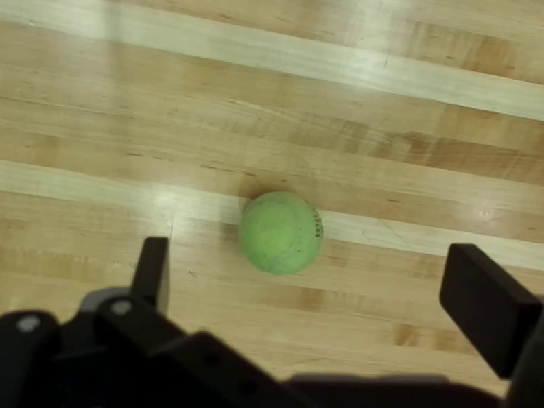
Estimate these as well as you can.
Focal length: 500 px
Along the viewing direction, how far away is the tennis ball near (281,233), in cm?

It's about 36.6 centimetres away.

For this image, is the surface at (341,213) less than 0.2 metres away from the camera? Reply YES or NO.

NO

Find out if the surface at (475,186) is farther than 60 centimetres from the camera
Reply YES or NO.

NO

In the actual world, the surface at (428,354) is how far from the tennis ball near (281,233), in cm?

It comes to 24.7 centimetres.

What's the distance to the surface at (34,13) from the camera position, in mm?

It's 332 millimetres away.

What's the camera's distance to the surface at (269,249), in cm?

Roughly 37.0 centimetres.

